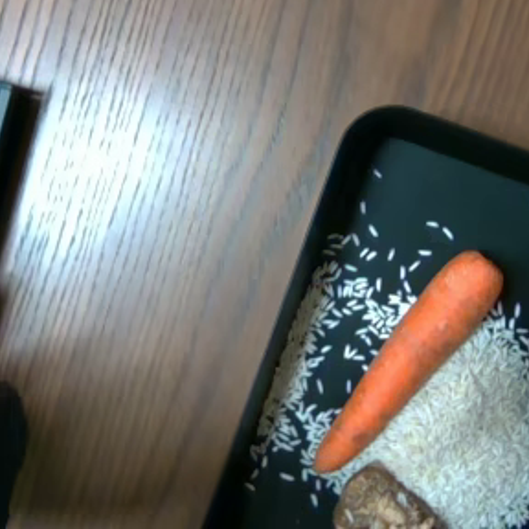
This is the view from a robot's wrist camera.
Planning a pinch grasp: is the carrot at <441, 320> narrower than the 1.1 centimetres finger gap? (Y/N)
N
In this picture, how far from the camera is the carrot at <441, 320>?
approx. 0.280 metres
